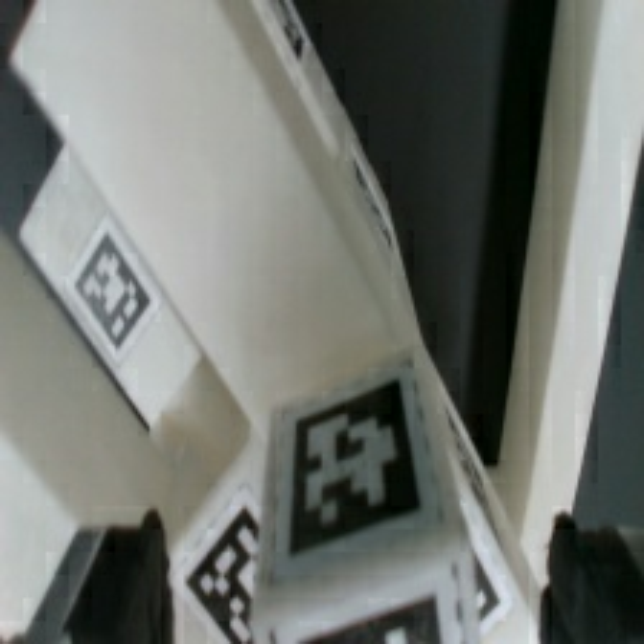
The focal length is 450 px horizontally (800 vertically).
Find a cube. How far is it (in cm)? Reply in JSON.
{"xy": [363, 539], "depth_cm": 6.4}
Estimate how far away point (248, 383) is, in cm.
9.4
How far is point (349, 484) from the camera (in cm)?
7.1
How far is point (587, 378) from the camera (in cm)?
17.5
